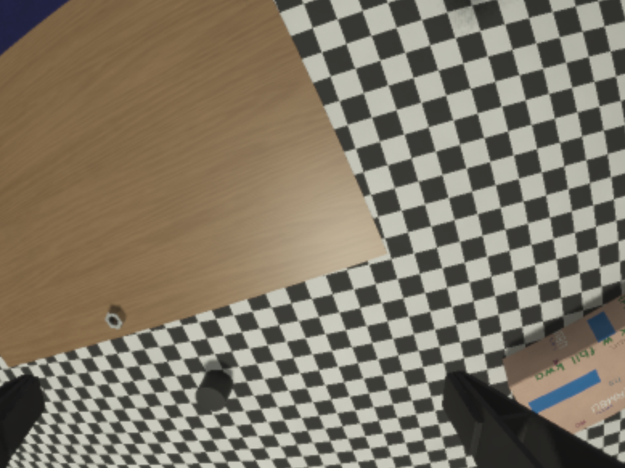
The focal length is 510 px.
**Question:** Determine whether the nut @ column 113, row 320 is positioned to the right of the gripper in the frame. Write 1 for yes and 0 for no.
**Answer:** 0

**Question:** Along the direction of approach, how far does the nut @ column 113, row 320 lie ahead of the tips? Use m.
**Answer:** 0.227

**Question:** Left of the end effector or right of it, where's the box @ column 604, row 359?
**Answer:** right

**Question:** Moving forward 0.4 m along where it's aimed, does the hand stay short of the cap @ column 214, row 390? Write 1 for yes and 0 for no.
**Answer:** 0

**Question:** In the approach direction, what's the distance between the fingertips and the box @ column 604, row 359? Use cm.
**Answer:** 12.1

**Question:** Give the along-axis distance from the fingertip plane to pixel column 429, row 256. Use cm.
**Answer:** 16.8

